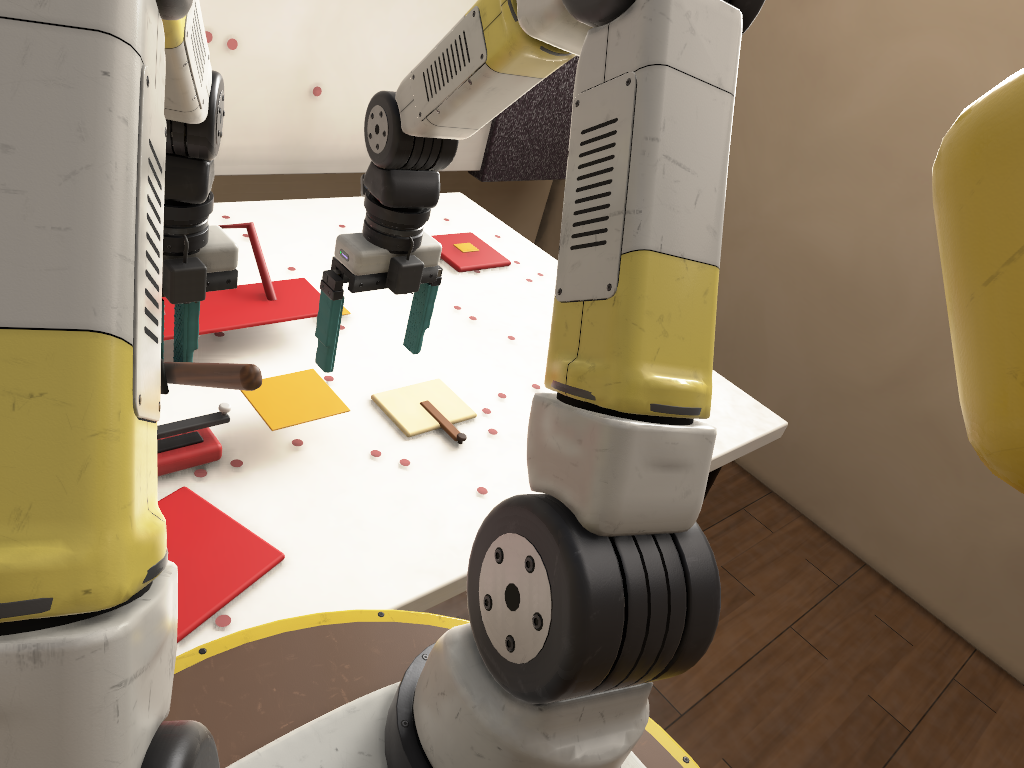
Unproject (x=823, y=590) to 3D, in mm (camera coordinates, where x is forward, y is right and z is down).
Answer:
(2222, 916, 607)

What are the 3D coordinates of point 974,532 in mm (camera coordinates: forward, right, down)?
(2117, 1296, 416)

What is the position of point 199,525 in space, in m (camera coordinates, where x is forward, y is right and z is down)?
(0.901, -0.373, 0.169)

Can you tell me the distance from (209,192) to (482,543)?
0.410 meters

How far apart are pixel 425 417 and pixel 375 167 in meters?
0.510

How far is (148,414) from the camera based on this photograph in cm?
28.2

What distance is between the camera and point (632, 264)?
0.416 metres

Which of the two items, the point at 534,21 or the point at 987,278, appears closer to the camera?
the point at 987,278

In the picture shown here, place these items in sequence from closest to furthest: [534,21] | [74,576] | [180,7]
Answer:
[74,576]
[180,7]
[534,21]

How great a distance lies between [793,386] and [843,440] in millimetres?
225

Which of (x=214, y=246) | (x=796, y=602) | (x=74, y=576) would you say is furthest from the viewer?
(x=796, y=602)

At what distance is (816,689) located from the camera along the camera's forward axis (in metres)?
1.904

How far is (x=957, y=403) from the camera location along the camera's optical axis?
208.3 cm

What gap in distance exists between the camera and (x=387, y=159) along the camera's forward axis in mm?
729

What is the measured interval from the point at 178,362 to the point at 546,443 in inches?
17.73

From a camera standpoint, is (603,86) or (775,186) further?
(775,186)

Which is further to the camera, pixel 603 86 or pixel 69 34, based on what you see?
pixel 603 86

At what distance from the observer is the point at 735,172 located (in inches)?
95.77

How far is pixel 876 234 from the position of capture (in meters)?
2.152

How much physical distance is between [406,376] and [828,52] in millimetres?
1665

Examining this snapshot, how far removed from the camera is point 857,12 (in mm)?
2073

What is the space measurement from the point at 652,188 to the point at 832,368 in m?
2.114

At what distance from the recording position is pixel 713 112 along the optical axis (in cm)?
44.0
